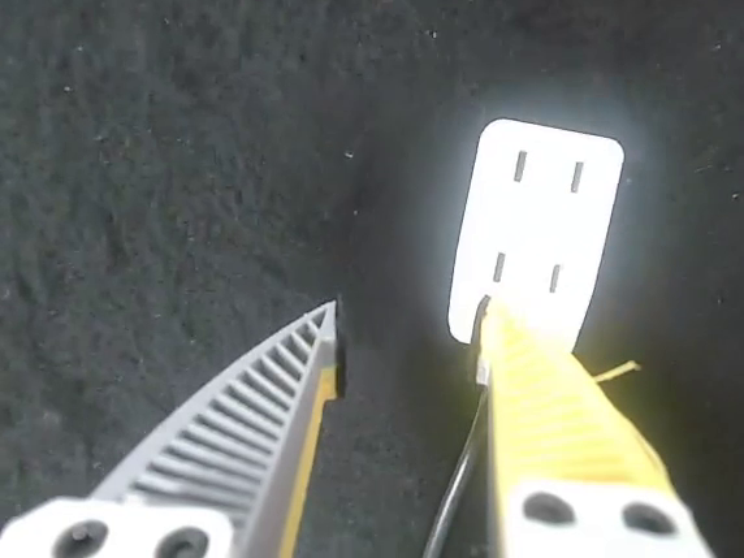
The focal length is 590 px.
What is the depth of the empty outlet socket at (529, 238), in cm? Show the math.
Real span ≈ 3.4 cm
Edge pixels: (461, 224), (602, 254)
Span in the image = √((602 - 461)² + (254 - 224)²) = 144 px
Distance from the camera = focal length · real span / span in the image = 590 · 3.4 / 144 = 13.9 cm
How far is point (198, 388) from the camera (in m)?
0.144
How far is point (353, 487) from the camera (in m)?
0.145
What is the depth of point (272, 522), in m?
0.080
